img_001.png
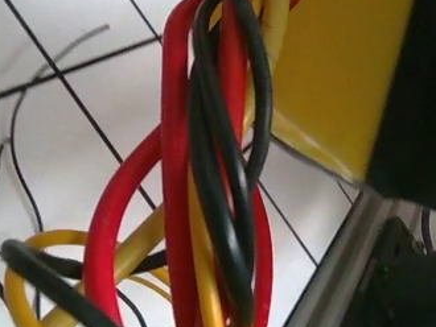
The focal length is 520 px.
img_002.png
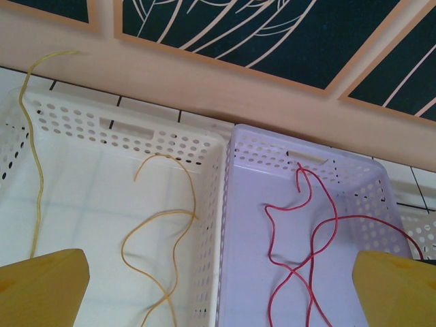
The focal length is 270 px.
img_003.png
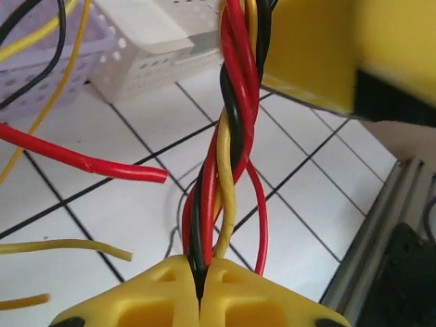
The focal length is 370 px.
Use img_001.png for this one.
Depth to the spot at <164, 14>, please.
Roughly 38.3 cm.
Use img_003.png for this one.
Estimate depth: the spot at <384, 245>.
About 44.9 cm from the camera.
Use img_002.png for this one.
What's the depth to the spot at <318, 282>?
The camera is 37.3 cm from the spot at <318, 282>.
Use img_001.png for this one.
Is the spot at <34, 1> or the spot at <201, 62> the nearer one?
The spot at <201, 62> is closer to the camera.
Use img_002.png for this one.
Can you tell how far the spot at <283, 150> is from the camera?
The depth is 39.5 cm.
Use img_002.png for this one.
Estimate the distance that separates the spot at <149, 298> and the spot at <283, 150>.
They're about 26.2 cm apart.
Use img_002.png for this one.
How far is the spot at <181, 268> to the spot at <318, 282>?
Close to 19.3 cm.
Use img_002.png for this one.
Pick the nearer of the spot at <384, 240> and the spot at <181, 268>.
The spot at <181, 268> is nearer the lens.
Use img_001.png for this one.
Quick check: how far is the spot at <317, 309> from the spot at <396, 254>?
roughly 13.0 cm
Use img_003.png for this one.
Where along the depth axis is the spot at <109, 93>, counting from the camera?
About 34.1 cm from the camera.
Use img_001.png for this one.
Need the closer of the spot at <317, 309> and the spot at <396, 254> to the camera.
The spot at <317, 309> is closest.
